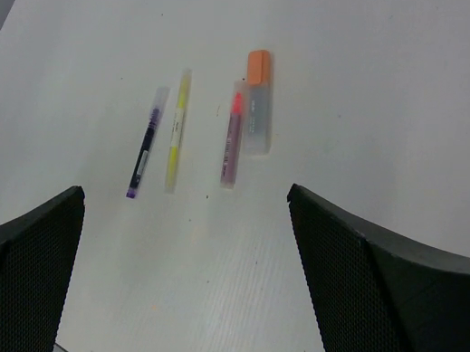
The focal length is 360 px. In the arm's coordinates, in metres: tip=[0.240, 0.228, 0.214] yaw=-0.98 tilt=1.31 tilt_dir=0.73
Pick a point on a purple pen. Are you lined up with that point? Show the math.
Purple pen: at (235, 123)
Going straight down, the gripper lands at: (290, 249)
Offset right in the image ≈ -0.041 m
Offset up in the image ≈ 0.131 m
Image right, in the arm's axes = (cos(yaw), sin(yaw)) = (cos(-0.98), sin(-0.98)) = (0.557, -0.830)
Image up, in the arm's axes = (-sin(yaw), cos(yaw)) = (0.830, 0.557)
Move = offset right * image right + offset up * image up = -0.041 * (0.557, -0.830) + 0.131 * (0.830, 0.557) = (0.086, 0.107) m
New position = tip + move = (0.240, 0.228) + (0.086, 0.107) = (0.326, 0.335) m
Length of the move = sqrt(0.086^2 + 0.107^2) = 0.137 m
Lined up (within 0.02 m)? 0.137 >= 0.02, so no
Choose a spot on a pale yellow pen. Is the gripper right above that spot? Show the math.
Pale yellow pen: at (187, 77)
Going straight down, the gripper lands at: (290, 249)
Offset right in the image ≈ -0.100 m
Offset up in the image ≈ 0.209 m
Image right, in the arm's axes = (cos(yaw), sin(yaw)) = (cos(-0.98), sin(-0.98)) = (0.557, -0.830)
Image up, in the arm's axes = (-sin(yaw), cos(yaw)) = (0.830, 0.557)
Move = offset right * image right + offset up * image up = -0.100 * (0.557, -0.830) + 0.209 * (0.830, 0.557) = (0.118, 0.199) m
New position = tip + move = (0.240, 0.228) + (0.118, 0.199) = (0.358, 0.427) m
Length of the move = sqrt(0.118^2 + 0.199^2) = 0.231 m
Lined up (within 0.02 m)? 0.231 >= 0.02, so no
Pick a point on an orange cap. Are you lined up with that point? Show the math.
Orange cap: at (259, 59)
Going straight down, the gripper lands at: (290, 249)
Offset right in the image ≈ -0.006 m
Offset up in the image ≈ 0.194 m
Image right, in the arm's axes = (cos(yaw), sin(yaw)) = (cos(-0.98), sin(-0.98)) = (0.557, -0.830)
Image up, in the arm's axes = (-sin(yaw), cos(yaw)) = (0.830, 0.557)
Move = offset right * image right + offset up * image up = -0.006 * (0.557, -0.830) + 0.194 * (0.830, 0.557) = (0.158, 0.113) m
New position = tip + move = (0.240, 0.228) + (0.158, 0.113) = (0.398, 0.341) m
Length of the move = sqrt(0.158^2 + 0.113^2) = 0.194 m
Lined up (within 0.02 m)? 0.194 >= 0.02, so no
